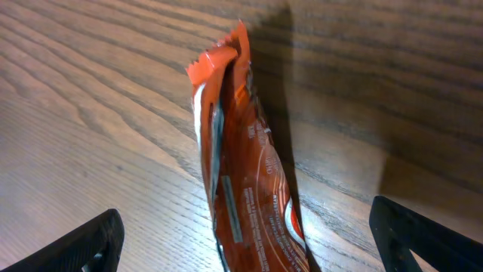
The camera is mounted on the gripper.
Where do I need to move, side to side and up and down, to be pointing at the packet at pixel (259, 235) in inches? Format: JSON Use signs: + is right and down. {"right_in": 0.4, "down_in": 0.7}
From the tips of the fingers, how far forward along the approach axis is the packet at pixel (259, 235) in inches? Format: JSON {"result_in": 0.5}
